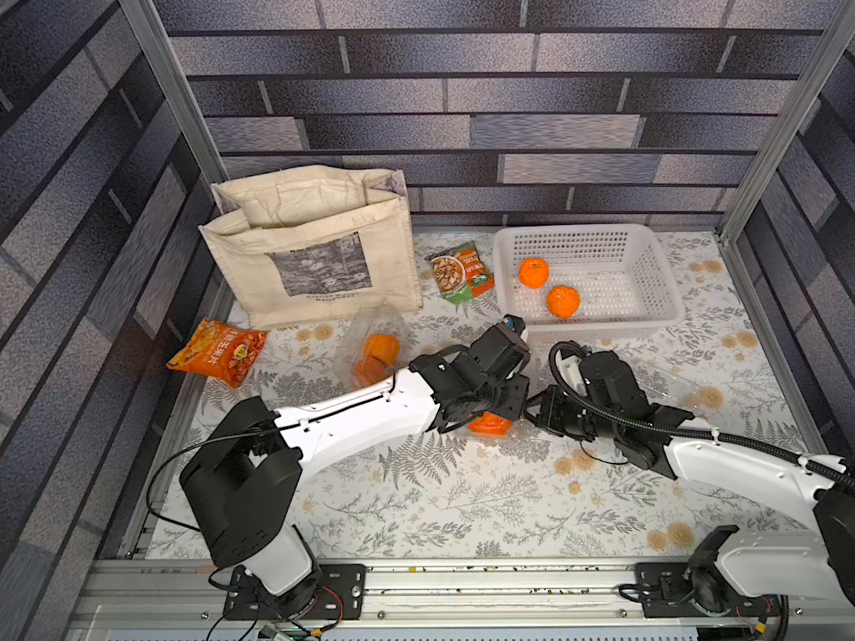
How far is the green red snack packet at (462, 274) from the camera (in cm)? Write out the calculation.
Real size ≈ 12.6 cm
Edges: (450, 250), (474, 298)
Size in pixels = √((474 − 450)² + (298 − 250)²) = 54 px
Focal length ≈ 510 px
Distance from the camera = focal length × real size ÷ size in pixels = 510 × 12.6 ÷ 54 = 119.0 cm
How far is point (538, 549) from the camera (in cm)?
79.6
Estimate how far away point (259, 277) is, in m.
0.95
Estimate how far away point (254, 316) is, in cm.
106.6
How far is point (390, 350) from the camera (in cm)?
94.6
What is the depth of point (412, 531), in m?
0.81
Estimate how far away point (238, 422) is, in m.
0.46
